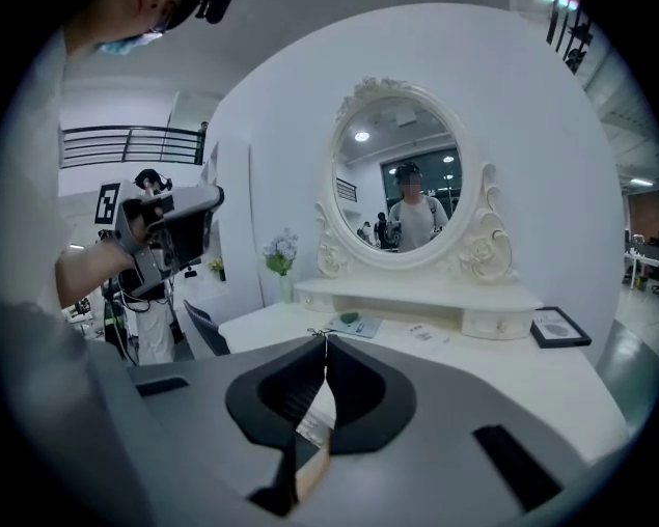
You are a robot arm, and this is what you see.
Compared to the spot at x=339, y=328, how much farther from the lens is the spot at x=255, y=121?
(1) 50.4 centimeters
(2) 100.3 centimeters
1
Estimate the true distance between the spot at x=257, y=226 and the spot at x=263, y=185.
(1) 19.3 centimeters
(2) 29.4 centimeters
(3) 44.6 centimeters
2
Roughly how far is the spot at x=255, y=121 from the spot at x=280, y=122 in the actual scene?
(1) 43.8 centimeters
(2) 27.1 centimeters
1
